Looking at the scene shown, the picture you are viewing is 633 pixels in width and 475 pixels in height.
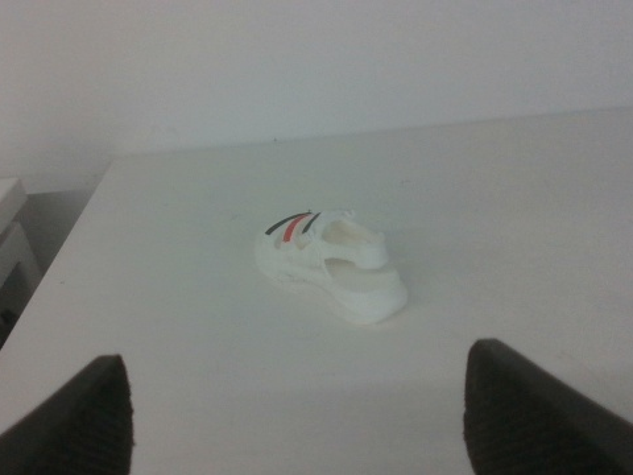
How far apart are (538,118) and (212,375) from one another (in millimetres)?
469

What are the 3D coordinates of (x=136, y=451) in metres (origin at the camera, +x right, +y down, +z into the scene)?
(-0.092, 0.110, 0.302)

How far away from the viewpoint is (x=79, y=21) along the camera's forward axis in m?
0.56

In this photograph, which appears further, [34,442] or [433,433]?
[433,433]

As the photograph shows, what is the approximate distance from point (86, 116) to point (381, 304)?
0.40 meters

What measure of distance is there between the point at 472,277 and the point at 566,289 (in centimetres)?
5.7

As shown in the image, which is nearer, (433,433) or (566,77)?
(433,433)

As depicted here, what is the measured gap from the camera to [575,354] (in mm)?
340

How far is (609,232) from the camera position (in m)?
0.45

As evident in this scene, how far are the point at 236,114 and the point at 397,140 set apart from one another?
0.557 ft

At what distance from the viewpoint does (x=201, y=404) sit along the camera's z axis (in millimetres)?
328

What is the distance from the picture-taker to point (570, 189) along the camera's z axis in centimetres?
50.6

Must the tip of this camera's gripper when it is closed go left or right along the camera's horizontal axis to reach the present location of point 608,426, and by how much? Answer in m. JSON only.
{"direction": "right", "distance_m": 0.043}

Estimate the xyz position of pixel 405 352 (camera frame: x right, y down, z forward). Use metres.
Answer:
(0.052, 0.067, 0.352)

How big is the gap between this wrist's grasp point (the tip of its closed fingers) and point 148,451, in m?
0.22

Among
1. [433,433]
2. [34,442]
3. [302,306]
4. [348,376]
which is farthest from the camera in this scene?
[302,306]

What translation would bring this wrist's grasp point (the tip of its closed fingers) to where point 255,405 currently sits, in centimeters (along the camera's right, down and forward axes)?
(-3.0, 6.1, 20.5)

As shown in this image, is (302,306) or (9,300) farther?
(9,300)

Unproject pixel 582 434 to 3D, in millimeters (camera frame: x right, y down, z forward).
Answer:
(36, 26, 83)

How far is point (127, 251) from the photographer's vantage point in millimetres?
475

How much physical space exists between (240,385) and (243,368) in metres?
0.01

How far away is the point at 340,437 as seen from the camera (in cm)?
30.2

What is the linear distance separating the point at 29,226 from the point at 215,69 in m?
0.29

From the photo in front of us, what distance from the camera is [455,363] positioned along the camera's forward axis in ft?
1.12

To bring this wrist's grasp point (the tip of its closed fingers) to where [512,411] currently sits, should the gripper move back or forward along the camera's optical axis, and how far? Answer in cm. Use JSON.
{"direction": "back", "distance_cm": 2.0}

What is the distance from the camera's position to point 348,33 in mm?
580

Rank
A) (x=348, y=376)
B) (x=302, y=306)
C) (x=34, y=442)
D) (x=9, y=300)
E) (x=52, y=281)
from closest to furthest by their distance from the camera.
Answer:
(x=34, y=442) → (x=348, y=376) → (x=302, y=306) → (x=52, y=281) → (x=9, y=300)
